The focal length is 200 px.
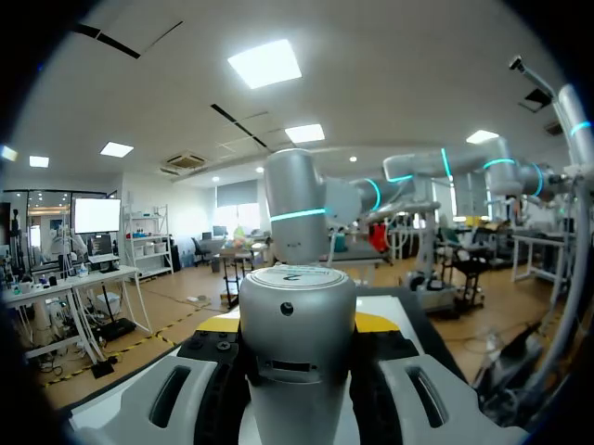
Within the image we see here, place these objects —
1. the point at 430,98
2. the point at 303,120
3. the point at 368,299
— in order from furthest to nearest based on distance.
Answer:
the point at 303,120
the point at 430,98
the point at 368,299

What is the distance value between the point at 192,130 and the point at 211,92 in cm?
99.6

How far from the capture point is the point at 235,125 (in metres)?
2.59

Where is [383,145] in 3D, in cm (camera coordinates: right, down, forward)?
(168.1, -172.7, 351.5)

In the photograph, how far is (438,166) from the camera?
0.53 m

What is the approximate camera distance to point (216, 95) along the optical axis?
5.791 ft

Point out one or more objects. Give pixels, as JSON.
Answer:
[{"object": "probe", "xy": [297, 307]}]

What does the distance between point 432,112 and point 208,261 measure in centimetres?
645.3

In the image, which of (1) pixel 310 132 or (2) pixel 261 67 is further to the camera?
(1) pixel 310 132

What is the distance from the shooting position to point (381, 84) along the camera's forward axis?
5.632 ft

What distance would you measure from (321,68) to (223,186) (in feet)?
15.51

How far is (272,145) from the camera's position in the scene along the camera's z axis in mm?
3596

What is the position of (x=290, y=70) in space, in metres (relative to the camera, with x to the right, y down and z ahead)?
(-0.107, -1.591, 1.496)

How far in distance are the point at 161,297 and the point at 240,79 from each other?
335.5 centimetres

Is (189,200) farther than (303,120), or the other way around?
(189,200)

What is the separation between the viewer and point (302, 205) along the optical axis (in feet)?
1.05

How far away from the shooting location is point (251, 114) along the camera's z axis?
2362 millimetres

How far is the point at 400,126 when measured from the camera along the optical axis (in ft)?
9.01
